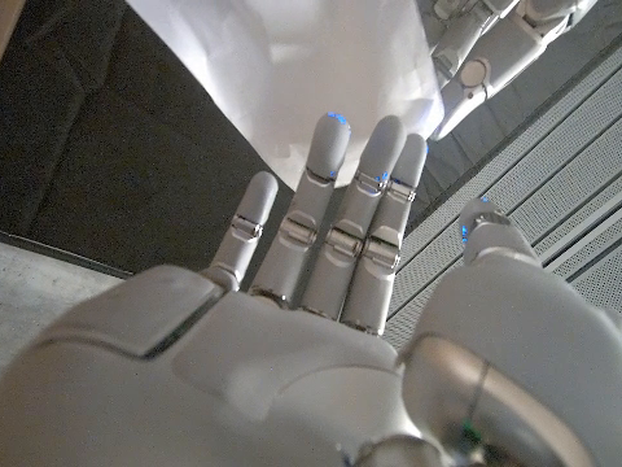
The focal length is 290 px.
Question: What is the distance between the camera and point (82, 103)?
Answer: Point (82, 103) has a depth from the camera of 53.4 centimeters.

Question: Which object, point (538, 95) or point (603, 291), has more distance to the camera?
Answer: Seen from the camera, of point (538, 95) and point (603, 291) the further one is point (603, 291).

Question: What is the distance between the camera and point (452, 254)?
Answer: The picture puts point (452, 254) at a depth of 139.9 centimeters.

